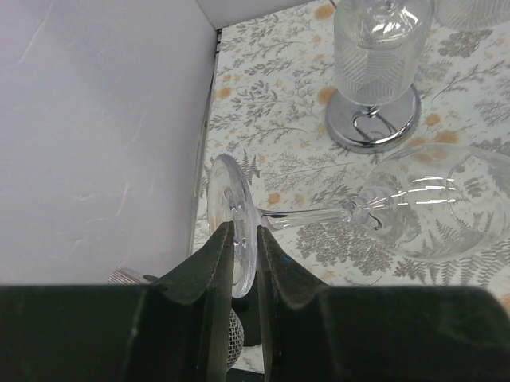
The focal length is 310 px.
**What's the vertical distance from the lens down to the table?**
approx. 48.5 centimetres

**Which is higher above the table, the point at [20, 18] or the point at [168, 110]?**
the point at [20, 18]

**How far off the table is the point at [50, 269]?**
approx. 23.3 centimetres

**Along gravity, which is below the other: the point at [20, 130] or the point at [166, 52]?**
the point at [166, 52]

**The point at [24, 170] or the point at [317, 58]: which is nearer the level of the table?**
the point at [317, 58]

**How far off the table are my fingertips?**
approx. 35.1 centimetres

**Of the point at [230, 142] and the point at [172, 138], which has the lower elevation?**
the point at [230, 142]

